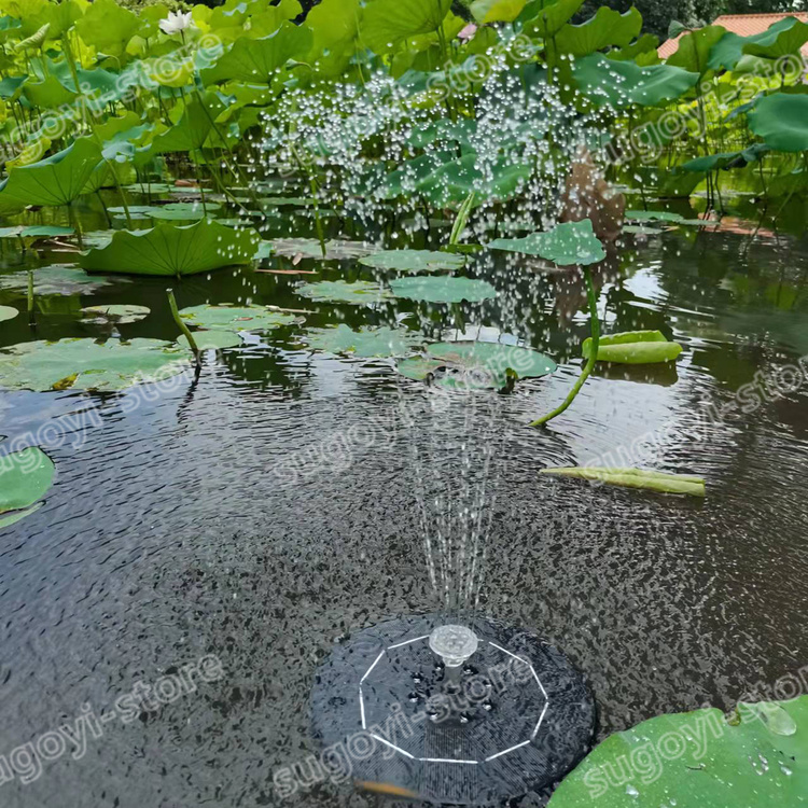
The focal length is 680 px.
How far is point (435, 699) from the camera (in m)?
0.771
